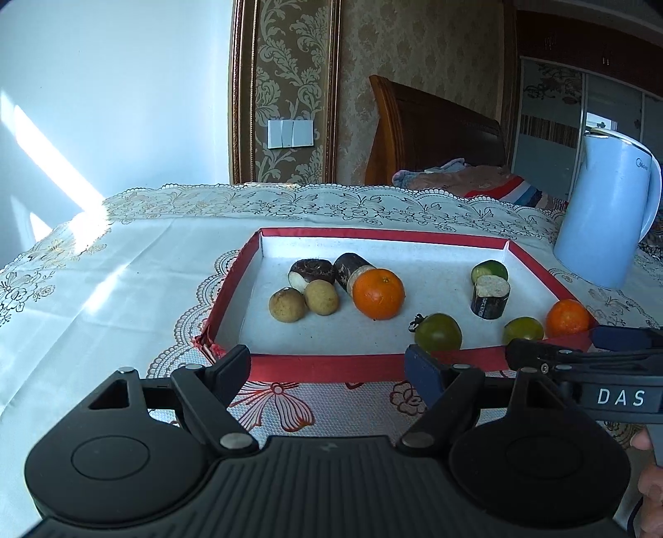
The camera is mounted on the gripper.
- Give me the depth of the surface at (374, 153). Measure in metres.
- 1.207 metres
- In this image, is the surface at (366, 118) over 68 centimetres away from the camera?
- yep
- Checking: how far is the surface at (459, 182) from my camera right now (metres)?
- 1.170 metres
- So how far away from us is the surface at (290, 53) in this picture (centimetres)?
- 77.0 centimetres
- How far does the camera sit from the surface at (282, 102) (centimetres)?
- 83.6 centimetres
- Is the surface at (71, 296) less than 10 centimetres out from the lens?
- nope
